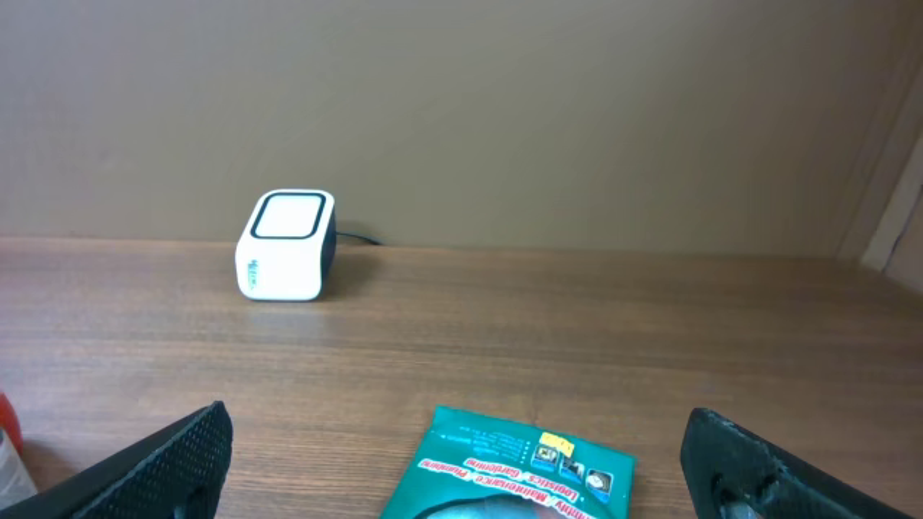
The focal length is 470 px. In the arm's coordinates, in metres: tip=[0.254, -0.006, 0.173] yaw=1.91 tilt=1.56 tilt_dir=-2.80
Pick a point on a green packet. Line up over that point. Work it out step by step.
Green packet: at (521, 469)
Spot straight below the gripper: below the picture
Offset right in the picture ~ 0.041 m
Offset up in the picture ~ 0.130 m
Picture right, in the arm's axes = (cos(yaw), sin(yaw)) = (cos(1.91), sin(1.91)) = (-0.333, 0.943)
Picture up, in the arm's axes = (-sin(yaw), cos(yaw)) = (-0.943, -0.333)
Move = offset right * picture right + offset up * picture up = 0.041 * (-0.333, 0.943) + 0.130 * (-0.943, -0.333) = (-0.136, -0.005) m
New position = tip + move = (0.254, -0.006) + (-0.136, -0.005) = (0.118, -0.011) m
Length of the move = sqrt((-0.136)**2 + (-0.005)**2) = 0.136 m
Lined up before moving (within 0.02 m)? 0.136 >= 0.02, so no
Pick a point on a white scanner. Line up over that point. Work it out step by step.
White scanner: at (286, 247)
Spot straight below the gripper: below the picture
Offset right in the picture ~ -0.179 m
Offset up in the picture ~ 0.372 m
Picture right, in the arm's axes = (cos(yaw), sin(yaw)) = (cos(1.91), sin(1.91)) = (-0.333, 0.943)
Picture up, in the arm's axes = (-sin(yaw), cos(yaw)) = (-0.943, -0.333)
Move = offset right * picture right + offset up * picture up = -0.179 * (-0.333, 0.943) + 0.372 * (-0.943, -0.333) = (-0.291, -0.293) m
New position = tip + move = (0.254, -0.006) + (-0.291, -0.293) = (-0.037, -0.299) m
Length of the move = sqrt((-0.291)**2 + (-0.293)**2) = 0.413 m
Lined up before moving (within 0.02 m)? 0.413 >= 0.02, so no
